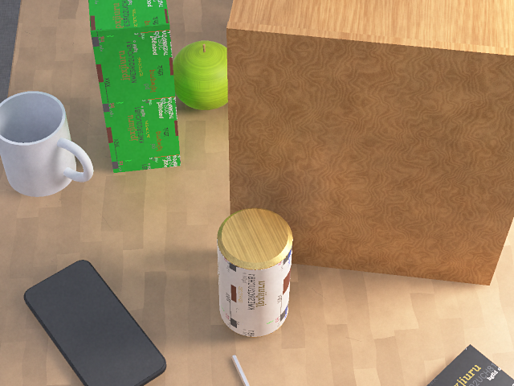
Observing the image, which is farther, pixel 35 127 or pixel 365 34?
pixel 35 127

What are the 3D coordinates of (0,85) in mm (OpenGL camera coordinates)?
(-570, 238, -2189)

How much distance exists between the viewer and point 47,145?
0.982 m

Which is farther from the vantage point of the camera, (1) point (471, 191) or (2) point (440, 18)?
(1) point (471, 191)

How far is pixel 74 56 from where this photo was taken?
116.7 cm

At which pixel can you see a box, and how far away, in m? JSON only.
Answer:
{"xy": [136, 82], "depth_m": 0.956}

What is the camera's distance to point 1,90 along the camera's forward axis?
85.84 inches

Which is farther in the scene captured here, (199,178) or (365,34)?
(199,178)

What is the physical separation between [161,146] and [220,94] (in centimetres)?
9.3

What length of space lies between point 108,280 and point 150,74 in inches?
8.10

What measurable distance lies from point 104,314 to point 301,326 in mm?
188

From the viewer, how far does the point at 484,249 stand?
928 mm

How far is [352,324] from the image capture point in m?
0.943

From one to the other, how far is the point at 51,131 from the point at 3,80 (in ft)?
3.960

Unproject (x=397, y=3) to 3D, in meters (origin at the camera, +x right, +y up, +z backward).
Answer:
(0.110, 0.148, -0.772)

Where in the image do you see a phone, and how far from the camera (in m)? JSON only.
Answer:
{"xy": [94, 329], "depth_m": 0.928}

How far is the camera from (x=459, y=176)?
33.50 inches

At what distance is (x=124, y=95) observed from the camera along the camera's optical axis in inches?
38.09

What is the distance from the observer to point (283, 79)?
0.787m
